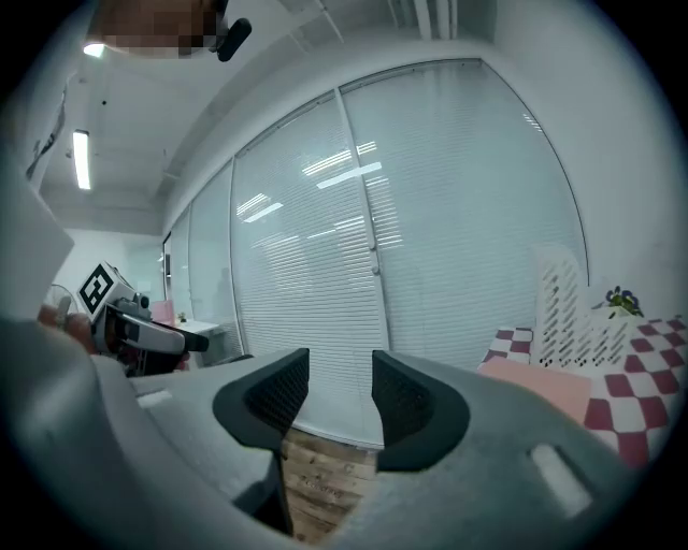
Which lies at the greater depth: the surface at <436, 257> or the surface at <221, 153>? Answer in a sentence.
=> For the surface at <436, 257> versus the surface at <221, 153>, the deeper object is the surface at <221, 153>.
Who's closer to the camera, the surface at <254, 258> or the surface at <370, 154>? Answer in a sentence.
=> Of the two, the surface at <254, 258> and the surface at <370, 154>, the one nearest the camera is the surface at <370, 154>.
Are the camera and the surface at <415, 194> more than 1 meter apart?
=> No
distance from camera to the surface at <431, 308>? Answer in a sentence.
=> From the lens, the surface at <431, 308> is about 0.621 meters away.
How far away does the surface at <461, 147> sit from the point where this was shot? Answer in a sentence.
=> The range from the camera to the surface at <461, 147> is 0.541 meters.
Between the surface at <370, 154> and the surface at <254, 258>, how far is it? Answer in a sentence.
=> The surface at <254, 258> and the surface at <370, 154> sit about 0.913 meters from each other.
